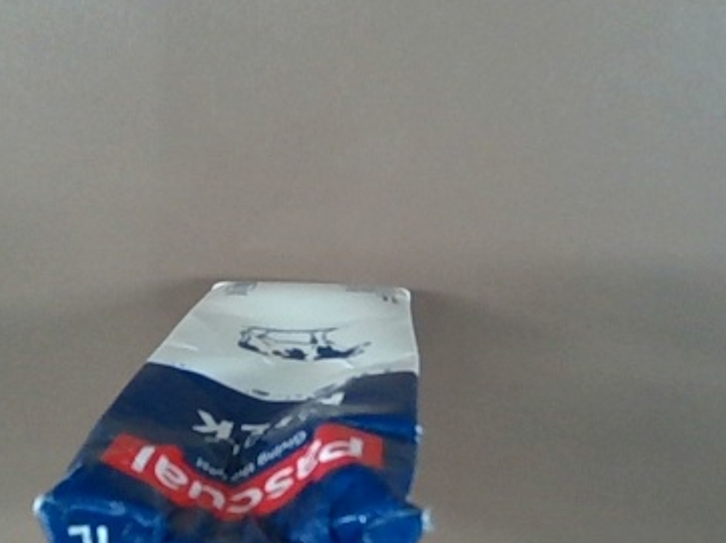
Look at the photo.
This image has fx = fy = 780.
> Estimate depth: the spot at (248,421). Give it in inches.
6.4in
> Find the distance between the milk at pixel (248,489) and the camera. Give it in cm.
12.9cm
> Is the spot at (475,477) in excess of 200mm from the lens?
yes
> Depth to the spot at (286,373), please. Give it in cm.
19.5cm
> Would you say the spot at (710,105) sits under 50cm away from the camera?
yes
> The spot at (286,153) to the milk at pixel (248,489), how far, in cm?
20.3cm
